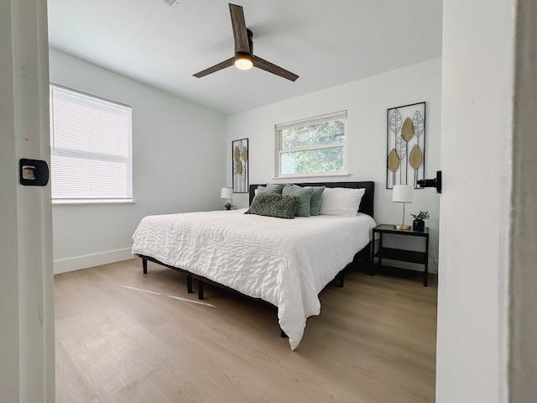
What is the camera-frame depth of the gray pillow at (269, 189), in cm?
326.3
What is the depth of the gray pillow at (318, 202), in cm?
297.9
